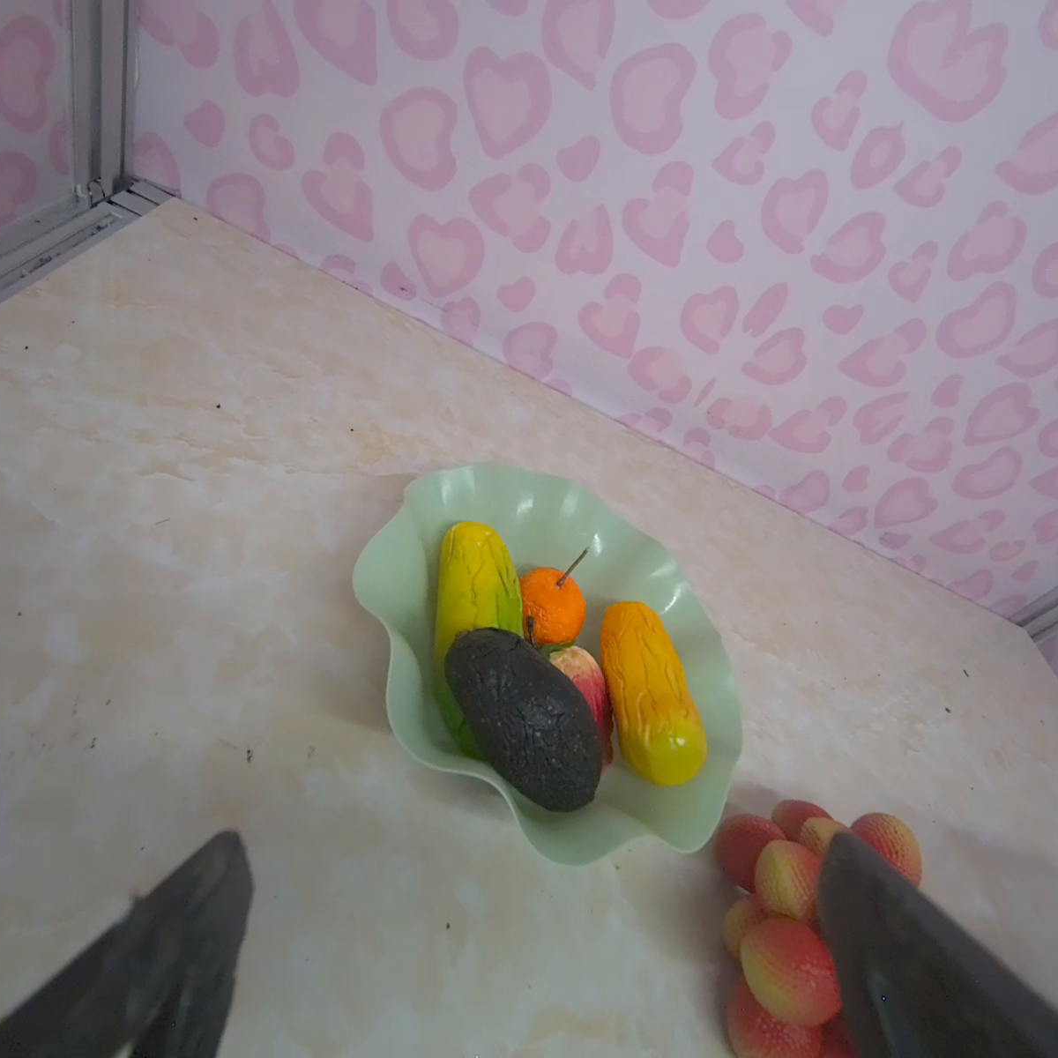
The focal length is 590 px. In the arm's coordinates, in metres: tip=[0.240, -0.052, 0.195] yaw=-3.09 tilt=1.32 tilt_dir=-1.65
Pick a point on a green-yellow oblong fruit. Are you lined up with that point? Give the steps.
Green-yellow oblong fruit: pixel (477, 600)
Going straight down, the gripper lands: below the image
Error right in the image ~ 0.043 m
Error up in the image ~ 0.177 m
Image right, in the arm's axes = (cos(yaw), sin(yaw)) = (cos(-3.09), sin(-3.09)) = (-0.999, -0.052)
Image up, in the arm's axes = (-sin(yaw), cos(yaw)) = (0.052, -0.999)
Move = error right * image right + error up * image up = 0.043 * (-0.999, -0.052) + 0.177 * (0.052, -0.999) = (-0.034, -0.179) m
Target = tip + move = (0.240, -0.052) + (-0.034, -0.179) = (0.206, -0.231) m
Length of the move = sqrt((-0.034)**2 + (-0.179)**2) = 0.182 m
Lined up (within 0.02 m)? 0.182 >= 0.02, so no
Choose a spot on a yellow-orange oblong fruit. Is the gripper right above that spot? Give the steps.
Yellow-orange oblong fruit: pixel (659, 725)
Going straight down, the gripper lands: below the image
Error right in the image ~ 0.137 m
Error up in the image ~ 0.121 m
Image right, in the arm's axes = (cos(yaw), sin(yaw)) = (cos(-3.09), sin(-3.09)) = (-0.999, -0.052)
Image up, in the arm's axes = (-sin(yaw), cos(yaw)) = (0.052, -0.999)
Move = error right * image right + error up * image up = 0.137 * (-0.999, -0.052) + 0.121 * (0.052, -0.999) = (-0.131, -0.128) m
Target = tip + move = (0.240, -0.052) + (-0.131, -0.128) = (0.109, -0.180) m
Length of the move = sqrt((-0.131)**2 + (-0.128)**2) = 0.183 m
Lined up (within 0.02 m)? 0.183 >= 0.02, so no
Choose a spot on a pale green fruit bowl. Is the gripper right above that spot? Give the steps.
Pale green fruit bowl: pixel (547, 519)
Going straight down, the gripper lands: below the image
Error right in the image ~ 0.090 m
Error up in the image ~ 0.263 m
Image right, in the arm's axes = (cos(yaw), sin(yaw)) = (cos(-3.09), sin(-3.09)) = (-0.999, -0.052)
Image up, in the arm's axes = (-sin(yaw), cos(yaw)) = (0.052, -0.999)
Move = error right * image right + error up * image up = 0.090 * (-0.999, -0.052) + 0.263 * (0.052, -0.999) = (-0.076, -0.267) m
Target = tip + move = (0.240, -0.052) + (-0.076, -0.267) = (0.164, -0.319) m
Length of the move = sqrt((-0.076)**2 + (-0.267)**2) = 0.278 m
Lined up (within 0.02 m)? 0.278 >= 0.02, so no
